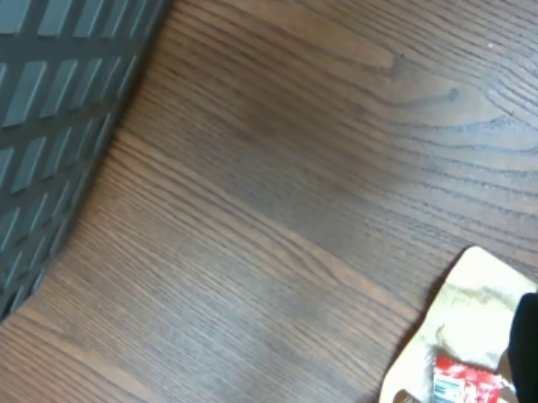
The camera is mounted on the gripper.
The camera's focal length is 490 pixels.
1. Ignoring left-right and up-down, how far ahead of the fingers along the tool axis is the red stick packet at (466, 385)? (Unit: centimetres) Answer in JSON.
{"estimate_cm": 13.1}
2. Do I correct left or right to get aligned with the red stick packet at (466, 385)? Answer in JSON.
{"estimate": "right"}
